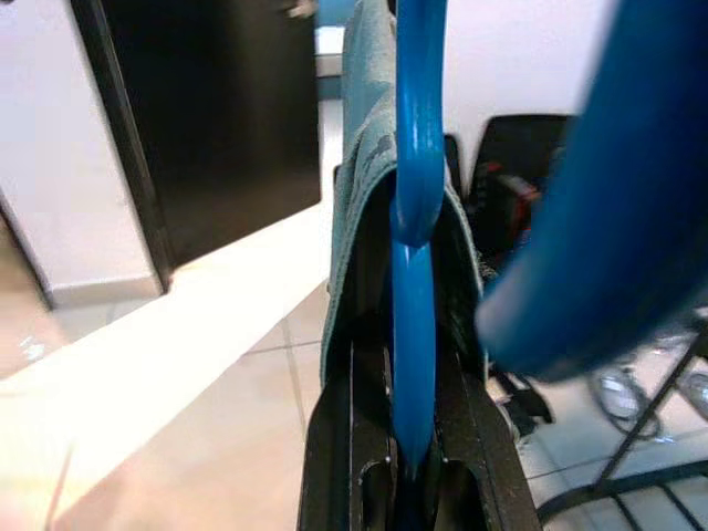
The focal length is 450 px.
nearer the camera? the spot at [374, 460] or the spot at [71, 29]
The spot at [374, 460].
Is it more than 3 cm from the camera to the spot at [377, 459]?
Yep.
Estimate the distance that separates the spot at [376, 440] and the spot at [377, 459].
Approx. 0.3 cm.
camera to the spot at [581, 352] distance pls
Approx. 6.1 cm.
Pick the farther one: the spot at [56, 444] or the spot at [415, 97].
The spot at [56, 444].
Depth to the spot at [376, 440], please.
Approx. 6.6 cm.
